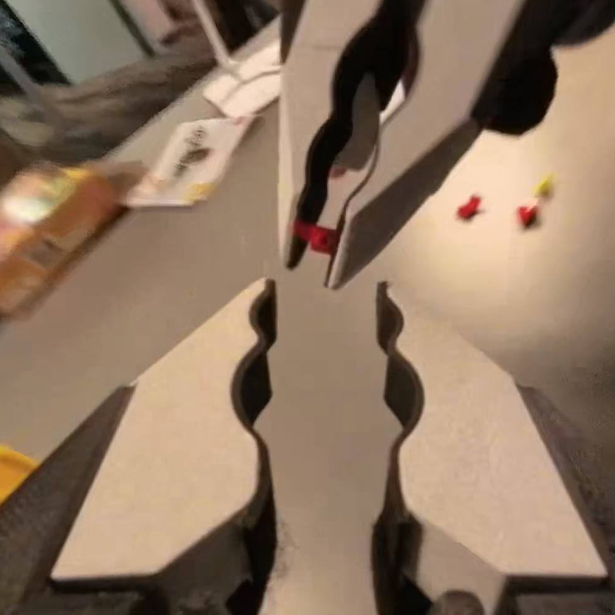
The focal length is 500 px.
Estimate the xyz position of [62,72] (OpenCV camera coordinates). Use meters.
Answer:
(-2.084, -1.987, 4.563)

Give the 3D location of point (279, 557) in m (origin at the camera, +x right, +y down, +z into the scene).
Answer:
(-0.012, 0.111, 0.215)

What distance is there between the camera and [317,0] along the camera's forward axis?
16.3 cm

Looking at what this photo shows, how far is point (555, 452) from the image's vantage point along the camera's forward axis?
0.078 m

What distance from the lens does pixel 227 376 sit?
0.097 m

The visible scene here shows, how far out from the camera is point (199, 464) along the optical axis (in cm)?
7.8

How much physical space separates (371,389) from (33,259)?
37.5cm

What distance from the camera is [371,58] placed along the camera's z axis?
16.7cm

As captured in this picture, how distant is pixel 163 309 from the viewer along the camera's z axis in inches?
15.23

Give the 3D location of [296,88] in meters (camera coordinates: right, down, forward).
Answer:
(-0.003, -0.068, 0.163)

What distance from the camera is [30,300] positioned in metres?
0.486

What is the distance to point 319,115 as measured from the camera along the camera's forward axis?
15.9 cm

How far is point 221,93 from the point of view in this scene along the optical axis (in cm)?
65.0
